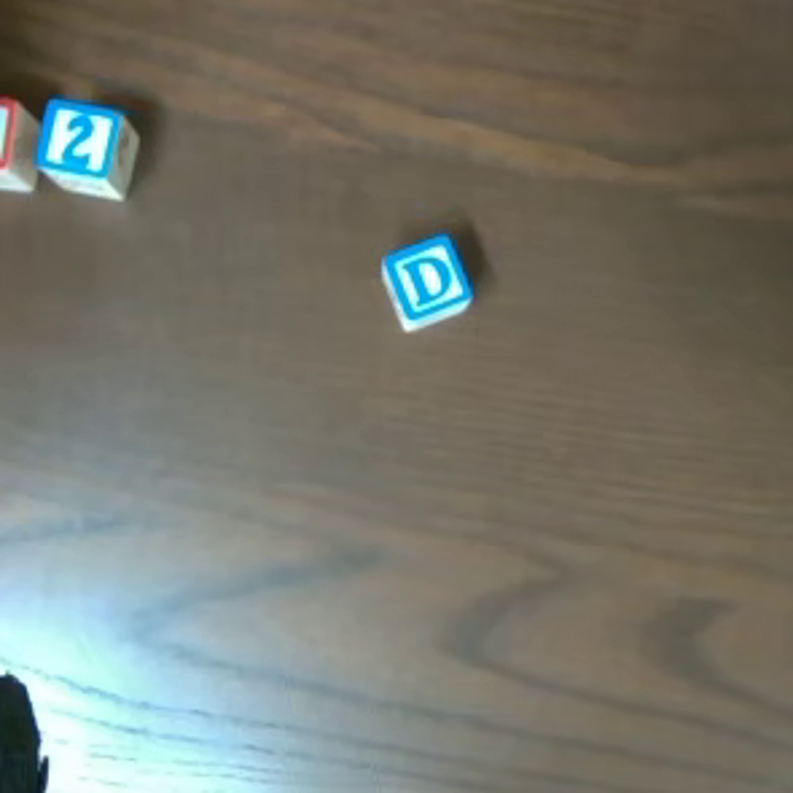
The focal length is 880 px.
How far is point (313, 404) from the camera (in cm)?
38.7
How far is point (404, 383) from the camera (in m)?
0.39
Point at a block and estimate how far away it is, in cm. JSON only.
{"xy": [90, 143], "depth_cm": 35.2}
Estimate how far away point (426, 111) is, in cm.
39.8
